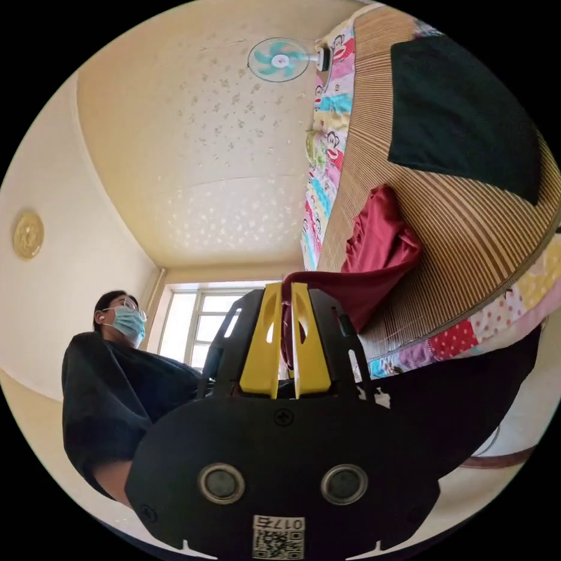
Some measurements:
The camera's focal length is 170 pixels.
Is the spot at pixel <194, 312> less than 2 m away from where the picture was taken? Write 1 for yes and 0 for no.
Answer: 0
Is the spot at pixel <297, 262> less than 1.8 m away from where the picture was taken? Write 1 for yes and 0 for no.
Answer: 0
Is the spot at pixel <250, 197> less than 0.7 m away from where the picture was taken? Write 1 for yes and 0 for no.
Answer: 0
